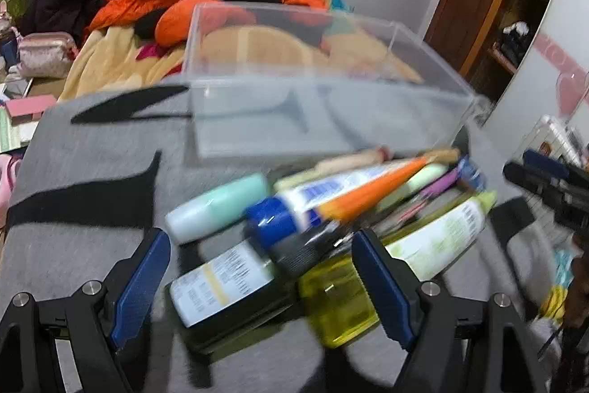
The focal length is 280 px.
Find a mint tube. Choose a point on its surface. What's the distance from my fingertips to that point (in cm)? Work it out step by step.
Where the fingertips would meet: at (260, 230), depth ≈ 13.1 cm
Mint tube: at (216, 206), depth ≈ 17.2 cm
Ahead = object depth - fingertip depth = 17.2 - 13.1 = 4.1 cm
Right of the fingertips ≈ -2.8 cm
Down from the fingertips ≈ -0.5 cm
Total distance = √(ahead² + right² + down²) = √(4.1² + (-2.8)² + (-0.5)²) = 5.0 cm
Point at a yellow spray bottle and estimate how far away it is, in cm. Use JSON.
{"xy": [342, 296], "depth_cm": 13.0}
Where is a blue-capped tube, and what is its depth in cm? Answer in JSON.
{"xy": [274, 219], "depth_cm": 14.7}
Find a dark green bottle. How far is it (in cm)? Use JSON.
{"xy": [225, 287], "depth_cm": 10.9}
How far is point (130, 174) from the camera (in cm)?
18.7
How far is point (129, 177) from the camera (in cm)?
18.2
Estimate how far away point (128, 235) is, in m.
0.160
